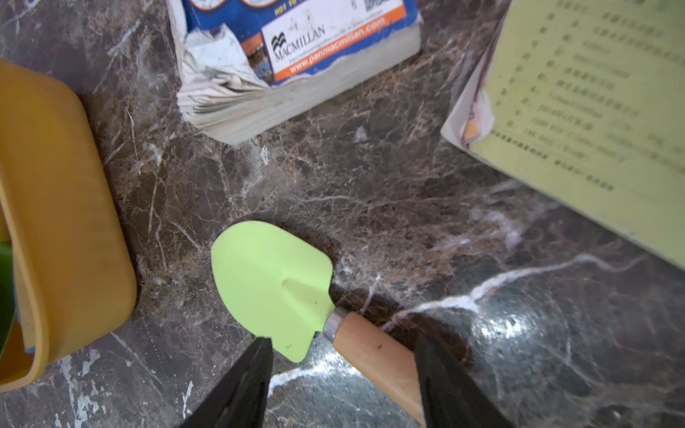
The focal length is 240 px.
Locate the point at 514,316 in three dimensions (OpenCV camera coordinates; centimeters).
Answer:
(8.8, 4.8, 12.0)

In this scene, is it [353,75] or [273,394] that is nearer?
[353,75]

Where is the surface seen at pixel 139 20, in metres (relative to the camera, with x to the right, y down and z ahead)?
(-0.161, -0.146, 0.192)

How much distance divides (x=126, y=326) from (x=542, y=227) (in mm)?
339

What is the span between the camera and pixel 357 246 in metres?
0.146

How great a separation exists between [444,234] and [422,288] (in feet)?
0.101

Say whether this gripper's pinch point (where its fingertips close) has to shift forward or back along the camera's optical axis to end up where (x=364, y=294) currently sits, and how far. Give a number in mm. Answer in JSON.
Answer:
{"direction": "forward", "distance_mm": 51}

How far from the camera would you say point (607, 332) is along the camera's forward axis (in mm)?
108

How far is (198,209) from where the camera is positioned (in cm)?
18.7

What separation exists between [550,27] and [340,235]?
0.134m

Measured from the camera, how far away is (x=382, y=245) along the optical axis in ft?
0.461

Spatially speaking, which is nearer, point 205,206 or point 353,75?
point 353,75

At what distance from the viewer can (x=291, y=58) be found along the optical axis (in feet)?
0.397

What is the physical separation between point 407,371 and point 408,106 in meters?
0.126

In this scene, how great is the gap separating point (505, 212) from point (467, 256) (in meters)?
0.027

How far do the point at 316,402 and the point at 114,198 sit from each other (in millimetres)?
241

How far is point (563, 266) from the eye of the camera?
11.2 centimetres

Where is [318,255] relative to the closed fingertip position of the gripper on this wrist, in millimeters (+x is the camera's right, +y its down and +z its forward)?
(-14, -27, 54)

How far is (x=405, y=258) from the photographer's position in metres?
0.137

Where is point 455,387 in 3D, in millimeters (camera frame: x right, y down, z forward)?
(32, 45, 67)

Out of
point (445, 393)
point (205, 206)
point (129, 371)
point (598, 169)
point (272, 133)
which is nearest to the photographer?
point (445, 393)

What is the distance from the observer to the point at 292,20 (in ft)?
0.388

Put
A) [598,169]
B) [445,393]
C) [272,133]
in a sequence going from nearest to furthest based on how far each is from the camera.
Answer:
1. [445,393]
2. [598,169]
3. [272,133]

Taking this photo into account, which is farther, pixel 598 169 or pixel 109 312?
pixel 109 312

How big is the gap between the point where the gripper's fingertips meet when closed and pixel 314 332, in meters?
0.072

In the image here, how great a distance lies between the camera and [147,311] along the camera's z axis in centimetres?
21.9

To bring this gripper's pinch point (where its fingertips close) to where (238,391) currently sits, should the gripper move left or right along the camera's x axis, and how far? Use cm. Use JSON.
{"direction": "left", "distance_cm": 2.8}
